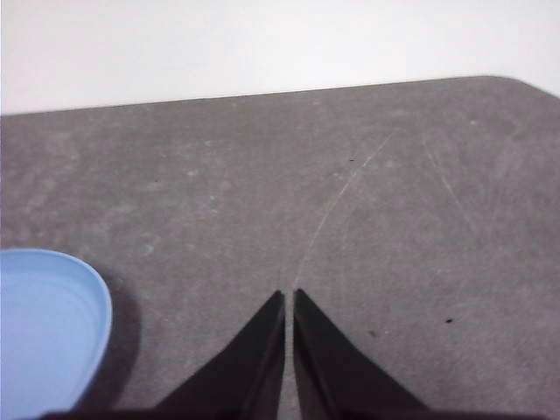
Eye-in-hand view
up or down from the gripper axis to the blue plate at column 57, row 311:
down
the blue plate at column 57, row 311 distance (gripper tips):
224 millimeters
